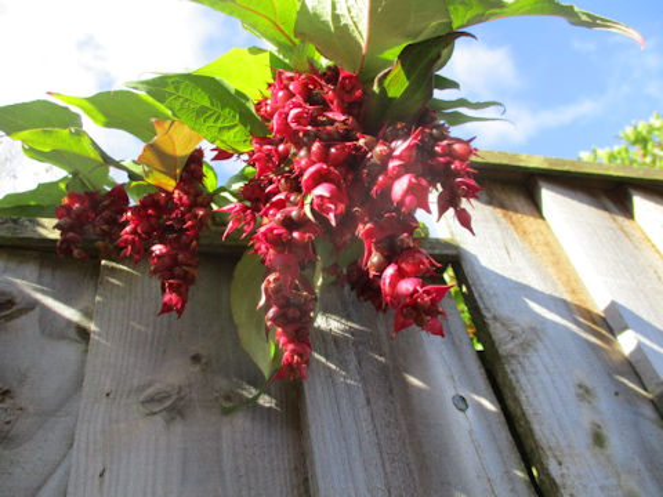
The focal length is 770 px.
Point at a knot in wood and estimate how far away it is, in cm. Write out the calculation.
Pixel: (162, 398)
Opposite edges: (141, 403), (183, 392)
Apparent span = √((183 − 141)² + (403 − 392)²) = 43 px
Actual span ≈ 2.5 cm
Depth = focal length × actual span ÷ apparent span = 770 × 2.5 ÷ 43 = 44.8 cm
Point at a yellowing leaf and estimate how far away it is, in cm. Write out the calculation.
Pixel: (167, 152)
Opposite edges: (152, 184), (181, 122)
Apparent span = √((181 − 152)² + (184 − 122)²) = 68 px
Actual span ≈ 4.2 cm
Depth = focal length × actual span ÷ apparent span = 770 × 4.2 ÷ 68 = 47.6 cm
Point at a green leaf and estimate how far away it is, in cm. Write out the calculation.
Pixel: (207, 108)
Opposite edges: (133, 82), (264, 134)
Apparent span = √((264 − 133)² + (134 − 82)²) = 141 px
Actual span ≈ 8.4 cm
Depth = focal length × actual span ÷ apparent span = 770 × 8.4 ÷ 141 = 45.9 cm
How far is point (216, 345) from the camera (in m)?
0.48
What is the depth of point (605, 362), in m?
0.52
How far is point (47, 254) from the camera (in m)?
0.50
